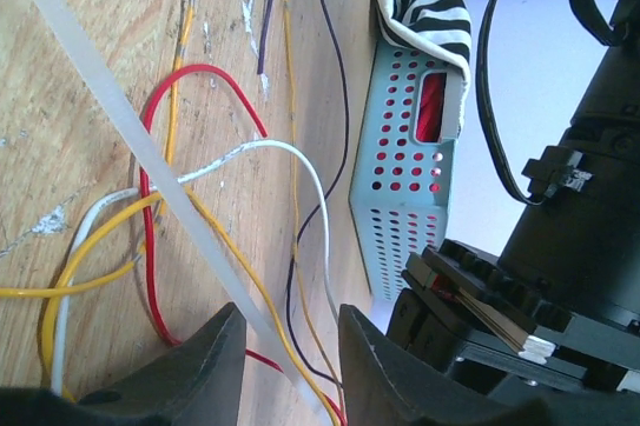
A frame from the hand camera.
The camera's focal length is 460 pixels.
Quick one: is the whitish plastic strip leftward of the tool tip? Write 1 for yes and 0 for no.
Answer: 1
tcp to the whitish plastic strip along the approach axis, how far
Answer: Roughly 1.1 cm.
